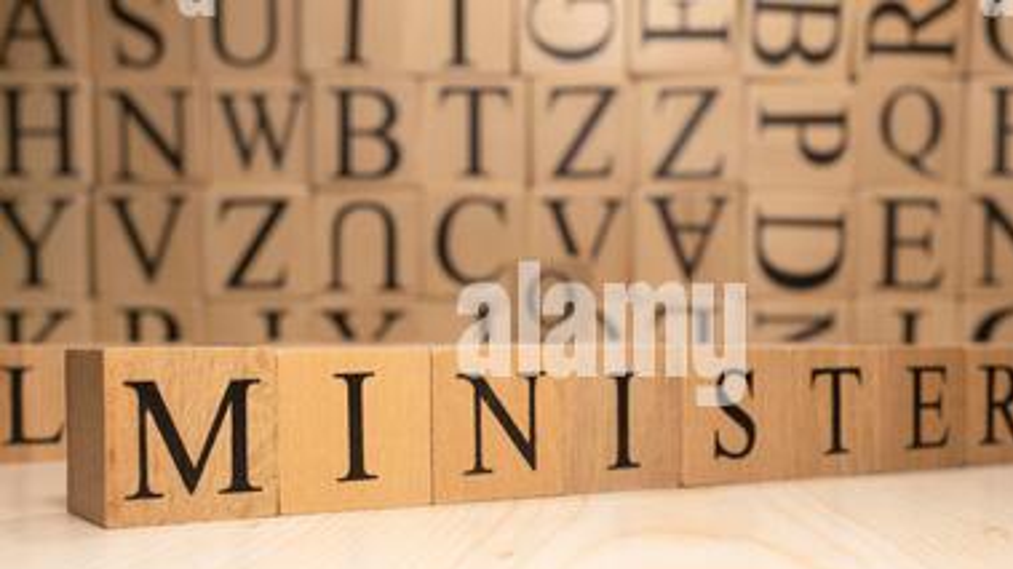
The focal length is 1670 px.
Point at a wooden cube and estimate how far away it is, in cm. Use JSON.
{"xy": [172, 436], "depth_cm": 20.0}
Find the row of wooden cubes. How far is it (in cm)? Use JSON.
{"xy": [517, 428], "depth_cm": 21.8}
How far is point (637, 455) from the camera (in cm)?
22.6
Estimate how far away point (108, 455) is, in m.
0.198
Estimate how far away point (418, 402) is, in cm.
21.3
